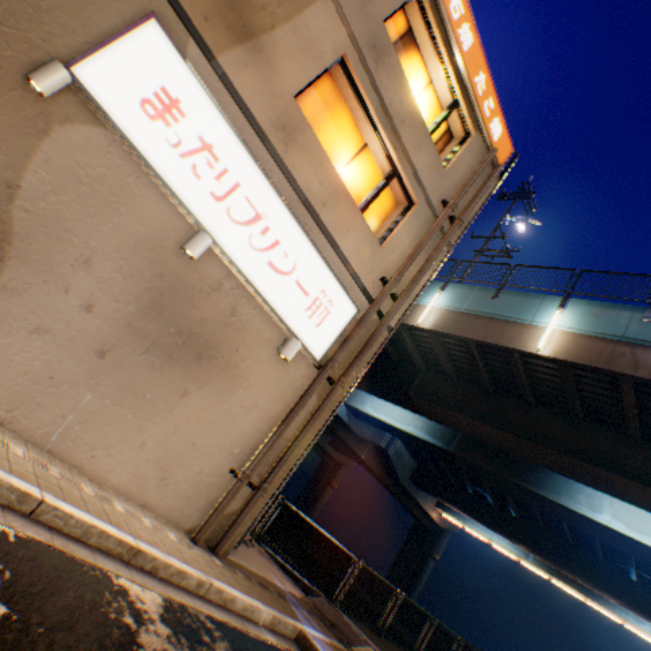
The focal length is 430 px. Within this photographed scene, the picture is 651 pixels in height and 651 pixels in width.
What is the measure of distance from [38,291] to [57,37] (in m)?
3.29

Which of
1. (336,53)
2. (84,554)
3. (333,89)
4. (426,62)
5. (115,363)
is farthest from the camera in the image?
(426,62)

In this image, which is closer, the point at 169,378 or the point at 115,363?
the point at 115,363

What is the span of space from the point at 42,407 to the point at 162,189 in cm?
349

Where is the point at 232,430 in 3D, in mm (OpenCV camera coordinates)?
(-1670, 1891, 8230)

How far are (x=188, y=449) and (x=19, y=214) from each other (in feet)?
14.4

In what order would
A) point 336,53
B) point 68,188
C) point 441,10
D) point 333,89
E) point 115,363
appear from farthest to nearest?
point 441,10, point 333,89, point 336,53, point 115,363, point 68,188

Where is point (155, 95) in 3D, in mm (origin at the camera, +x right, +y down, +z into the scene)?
(-2403, -3314, 6091)

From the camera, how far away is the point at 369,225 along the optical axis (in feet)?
33.5

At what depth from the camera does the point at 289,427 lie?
29.7 feet

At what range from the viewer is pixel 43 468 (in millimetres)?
5777

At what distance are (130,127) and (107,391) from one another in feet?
12.6

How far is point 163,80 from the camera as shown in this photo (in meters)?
6.11

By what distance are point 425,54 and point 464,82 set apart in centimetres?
124

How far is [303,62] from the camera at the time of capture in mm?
7663

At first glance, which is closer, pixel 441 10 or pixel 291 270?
pixel 291 270

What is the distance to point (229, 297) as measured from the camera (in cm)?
767

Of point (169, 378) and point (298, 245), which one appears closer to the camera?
point (169, 378)

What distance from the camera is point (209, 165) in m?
6.76

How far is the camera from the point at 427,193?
34.2 ft

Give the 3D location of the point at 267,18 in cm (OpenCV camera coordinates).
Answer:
(-97, -528, 708)

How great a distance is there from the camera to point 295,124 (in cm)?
781

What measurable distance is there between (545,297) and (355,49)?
1089 centimetres
